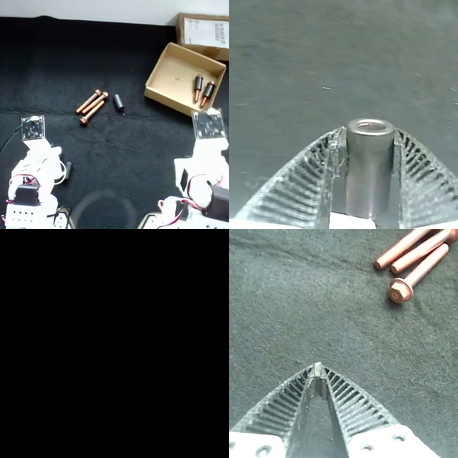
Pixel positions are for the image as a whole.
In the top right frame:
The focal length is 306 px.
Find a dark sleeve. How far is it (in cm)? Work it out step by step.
Location: (369, 166)
Opposite edges: (364, 217), (372, 119)
Apparent size = √((372 − 364)² + (217 − 119)²) = 98 px
Actual size ≈ 4.1 cm
Distance = focal length × actual size ÷ apparent size = 306 × 4.1 ÷ 98 = 12.8 cm
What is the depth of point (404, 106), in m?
0.259
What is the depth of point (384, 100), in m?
0.257
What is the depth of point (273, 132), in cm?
24.4
